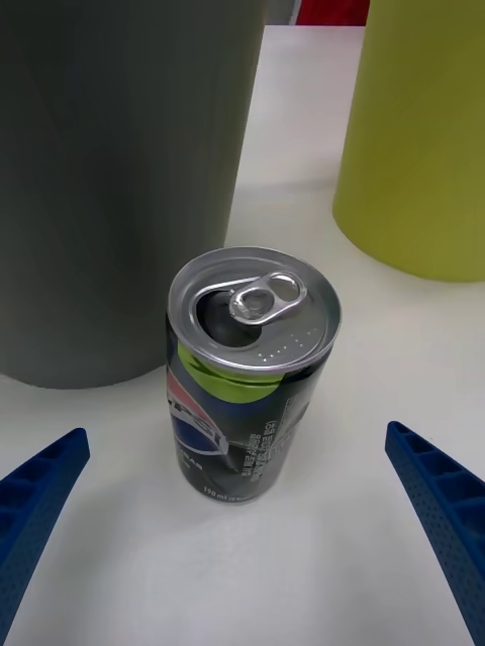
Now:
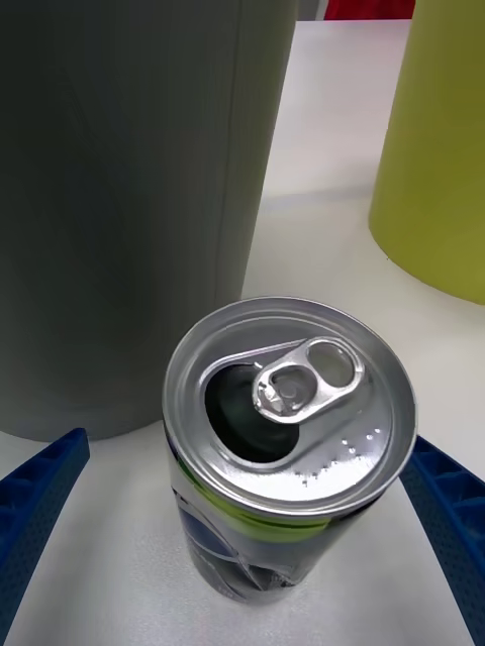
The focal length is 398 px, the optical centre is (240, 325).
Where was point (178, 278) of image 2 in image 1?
[170, 240]
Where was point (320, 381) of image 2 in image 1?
[276, 297]
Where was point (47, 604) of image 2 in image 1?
[65, 509]
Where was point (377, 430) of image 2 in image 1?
[315, 329]
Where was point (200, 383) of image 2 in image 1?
[193, 300]
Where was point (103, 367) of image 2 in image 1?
[108, 316]
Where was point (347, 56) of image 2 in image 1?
[316, 59]
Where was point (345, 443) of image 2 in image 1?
[292, 336]
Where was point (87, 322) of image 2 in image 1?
[98, 274]
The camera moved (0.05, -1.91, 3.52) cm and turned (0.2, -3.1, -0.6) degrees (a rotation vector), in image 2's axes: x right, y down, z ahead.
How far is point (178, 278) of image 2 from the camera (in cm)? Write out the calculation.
In image 1: (170, 240)
Lens distortion: small
Corrected for the turn = (170, 240) rotated by (-0.2, 3.1, 0.6) degrees = (193, 242)
Disparity in y = 242 - 278 = -36 px
Pixels from centre = 242 - 325 = -83 px
Depth = (focal length * move down - pixels from centre * move ahead) / disparity = (398 * (-1.91) - (-83) * 3.52) / (-36) = (-760.18 - (-292.16)) / (-36) = -468.02 / (-36) = 13.0 cm
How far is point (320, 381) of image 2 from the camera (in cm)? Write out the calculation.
In image 1: (276, 297)
Lens distortion: small
Corrected for the turn = (276, 297) rotated by (-0.2, 3.1, 0.6) degrees = (298, 299)
Disparity in y = 299 - 381 = -82 px
Pixels from centre = 299 - 325 = -26 px
Depth = (focal length * move down - pixels from centre * move ahead) / disparity = (398 * (-1.91) - (-26) * 3.52) / (-82) = (-760.18 - (-91.52)) / (-82) = -668.66 / (-82) = 8.2 cm
